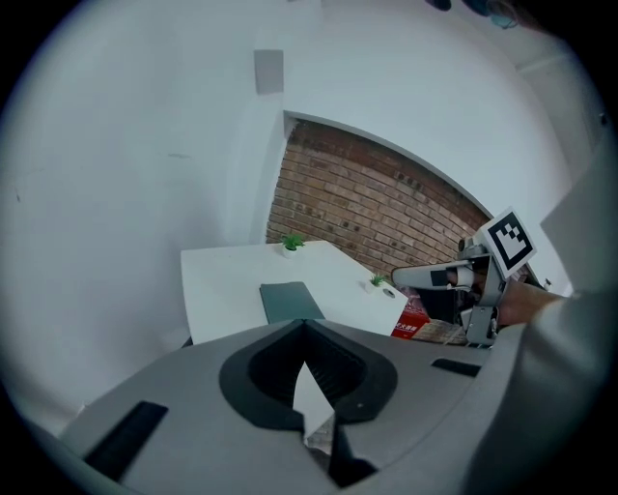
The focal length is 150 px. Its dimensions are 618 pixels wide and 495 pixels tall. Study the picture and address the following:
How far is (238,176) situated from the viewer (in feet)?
2.300

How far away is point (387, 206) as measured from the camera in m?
0.845

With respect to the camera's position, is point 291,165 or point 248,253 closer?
point 248,253

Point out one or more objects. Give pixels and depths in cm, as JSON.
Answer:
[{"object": "notebook", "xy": [290, 301], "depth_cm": 40.3}]

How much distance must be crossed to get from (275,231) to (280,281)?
60.5 cm

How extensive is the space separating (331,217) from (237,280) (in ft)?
2.299

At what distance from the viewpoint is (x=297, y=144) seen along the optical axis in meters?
0.792

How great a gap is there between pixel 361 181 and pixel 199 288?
0.945 metres

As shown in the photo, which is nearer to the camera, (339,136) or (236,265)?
(236,265)

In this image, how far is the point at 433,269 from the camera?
0.148 metres

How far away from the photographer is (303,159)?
822 millimetres

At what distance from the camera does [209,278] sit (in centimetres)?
37.5

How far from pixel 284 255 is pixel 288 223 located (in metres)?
0.416

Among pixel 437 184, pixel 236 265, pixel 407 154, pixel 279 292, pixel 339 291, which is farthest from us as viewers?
pixel 437 184

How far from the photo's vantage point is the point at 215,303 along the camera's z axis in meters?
0.317

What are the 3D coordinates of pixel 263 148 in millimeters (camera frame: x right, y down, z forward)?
(-224, -503, 644)

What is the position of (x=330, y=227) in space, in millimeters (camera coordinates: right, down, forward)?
(157, -128, 951)

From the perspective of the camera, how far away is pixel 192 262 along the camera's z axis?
0.402 meters
